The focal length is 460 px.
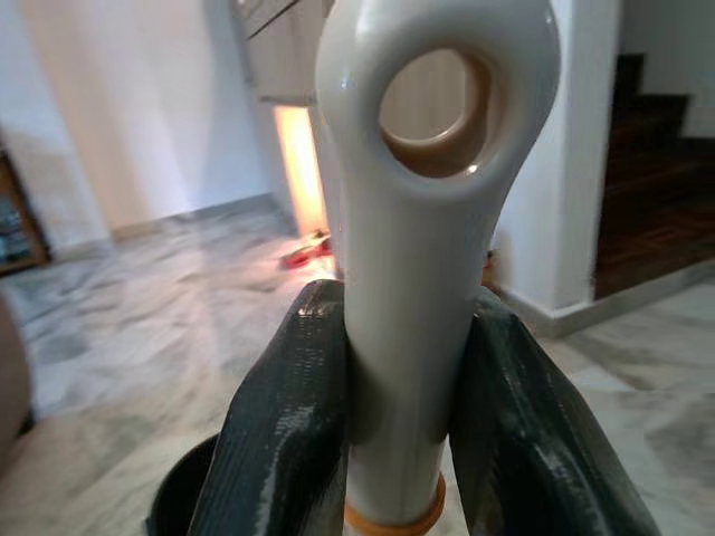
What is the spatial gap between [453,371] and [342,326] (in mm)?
20

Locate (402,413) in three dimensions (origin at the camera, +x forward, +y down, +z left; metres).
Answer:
(0.074, 0.024, -0.007)

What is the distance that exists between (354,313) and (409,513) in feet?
0.18

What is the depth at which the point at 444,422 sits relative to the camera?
85 millimetres

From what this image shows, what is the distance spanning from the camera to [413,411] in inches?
2.97

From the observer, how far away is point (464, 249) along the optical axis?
6.5 centimetres

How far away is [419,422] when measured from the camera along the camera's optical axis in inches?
3.08

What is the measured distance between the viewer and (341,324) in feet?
0.24

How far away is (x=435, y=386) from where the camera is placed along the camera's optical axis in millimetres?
75

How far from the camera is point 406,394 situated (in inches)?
2.84

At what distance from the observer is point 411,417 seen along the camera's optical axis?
0.08 metres

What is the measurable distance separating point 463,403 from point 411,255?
0.113 feet

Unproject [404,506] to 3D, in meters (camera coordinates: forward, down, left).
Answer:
(0.092, 0.049, -0.009)

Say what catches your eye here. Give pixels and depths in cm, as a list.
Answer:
- glossy cream dustpan handle (419,223): 6.0 cm
